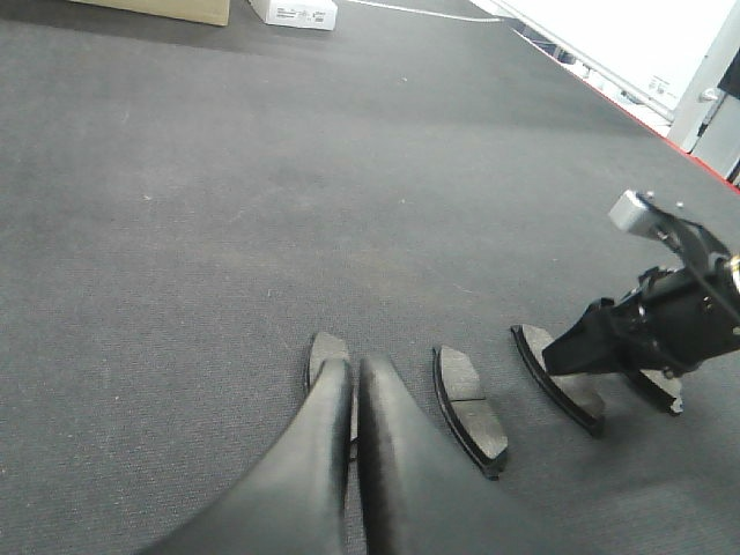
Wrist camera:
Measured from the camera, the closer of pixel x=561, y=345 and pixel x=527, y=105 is pixel x=561, y=345.
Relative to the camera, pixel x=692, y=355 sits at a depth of 381 mm.
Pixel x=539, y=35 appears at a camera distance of 1502 mm.
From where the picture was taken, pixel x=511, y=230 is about 662 mm away.
